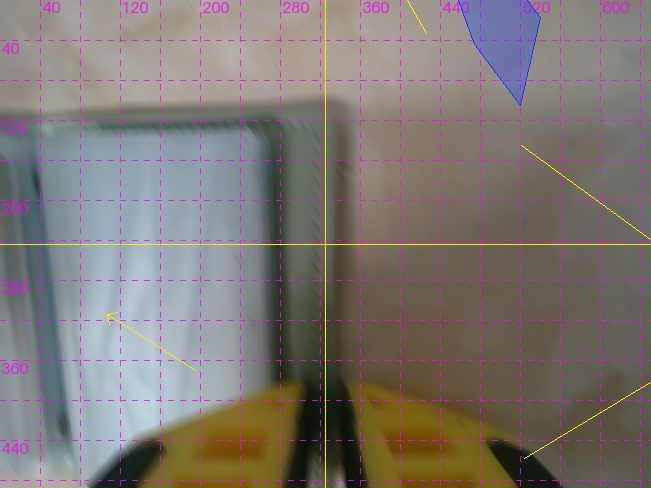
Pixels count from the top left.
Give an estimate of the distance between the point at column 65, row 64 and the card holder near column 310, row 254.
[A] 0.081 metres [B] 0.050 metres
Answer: A
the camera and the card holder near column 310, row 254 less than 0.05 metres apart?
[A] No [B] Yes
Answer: A
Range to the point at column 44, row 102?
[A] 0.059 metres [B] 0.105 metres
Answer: B
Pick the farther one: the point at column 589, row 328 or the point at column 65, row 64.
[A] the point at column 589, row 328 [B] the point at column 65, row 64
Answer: B
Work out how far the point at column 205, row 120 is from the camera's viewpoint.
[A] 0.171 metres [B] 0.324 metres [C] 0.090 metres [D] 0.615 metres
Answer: C
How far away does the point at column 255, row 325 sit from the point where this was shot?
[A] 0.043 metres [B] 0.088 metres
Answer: B
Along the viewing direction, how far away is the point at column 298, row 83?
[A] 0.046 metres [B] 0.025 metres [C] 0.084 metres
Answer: C
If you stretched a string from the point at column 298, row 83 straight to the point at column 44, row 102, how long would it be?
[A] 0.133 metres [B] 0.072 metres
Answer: B
